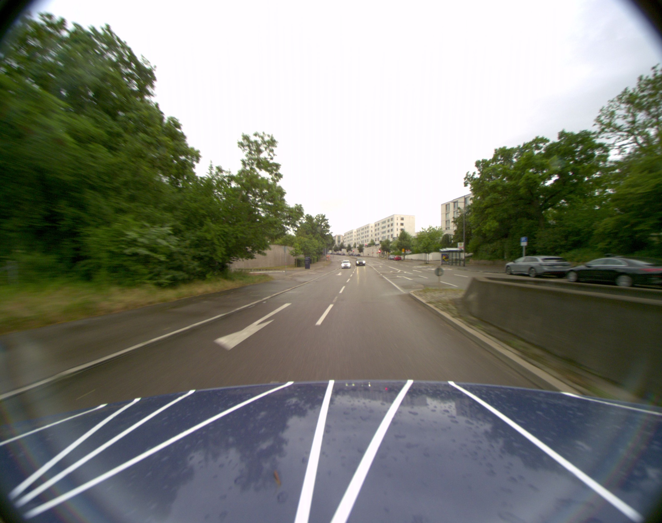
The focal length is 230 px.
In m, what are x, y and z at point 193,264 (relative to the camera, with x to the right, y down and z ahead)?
(-6.72, 0.01, 11.29)

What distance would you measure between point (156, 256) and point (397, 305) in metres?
10.2

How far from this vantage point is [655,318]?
327 cm

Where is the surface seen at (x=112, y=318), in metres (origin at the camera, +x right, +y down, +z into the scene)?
(-6.60, 1.63, 6.99)

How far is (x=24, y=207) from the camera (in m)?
7.62

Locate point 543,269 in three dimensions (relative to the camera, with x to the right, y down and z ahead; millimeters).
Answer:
(14160, 352, 15591)

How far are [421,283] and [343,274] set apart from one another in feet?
41.5

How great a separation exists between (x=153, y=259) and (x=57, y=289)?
2.95m

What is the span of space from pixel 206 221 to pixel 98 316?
7.57 m

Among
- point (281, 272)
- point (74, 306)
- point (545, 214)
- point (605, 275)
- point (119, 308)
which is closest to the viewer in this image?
point (74, 306)

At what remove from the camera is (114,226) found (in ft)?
28.7

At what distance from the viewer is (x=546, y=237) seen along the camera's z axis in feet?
79.2

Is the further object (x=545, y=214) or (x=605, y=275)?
(x=545, y=214)

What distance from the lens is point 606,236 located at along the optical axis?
60.3ft

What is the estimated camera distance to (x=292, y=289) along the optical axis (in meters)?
14.8

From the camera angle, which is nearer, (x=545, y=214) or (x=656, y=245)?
(x=656, y=245)

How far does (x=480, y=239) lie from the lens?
3947 centimetres

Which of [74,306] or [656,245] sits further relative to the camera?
[656,245]

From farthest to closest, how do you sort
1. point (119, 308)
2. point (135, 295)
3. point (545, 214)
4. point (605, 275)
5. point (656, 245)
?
point (545, 214) → point (656, 245) → point (605, 275) → point (135, 295) → point (119, 308)

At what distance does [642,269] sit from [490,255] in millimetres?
28206

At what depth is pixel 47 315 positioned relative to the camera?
586cm

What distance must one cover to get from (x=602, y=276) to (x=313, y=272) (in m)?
26.0

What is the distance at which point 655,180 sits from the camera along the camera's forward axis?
14728 millimetres
